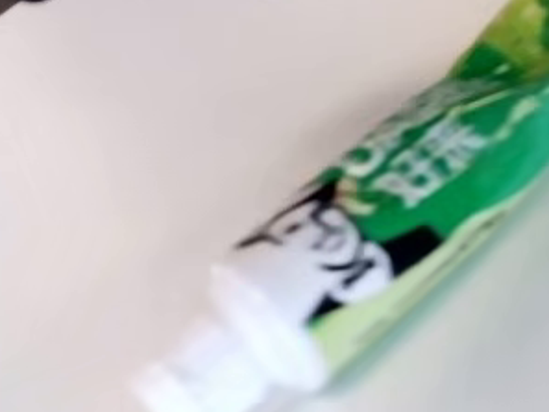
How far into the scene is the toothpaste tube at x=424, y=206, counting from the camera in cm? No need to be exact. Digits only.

11

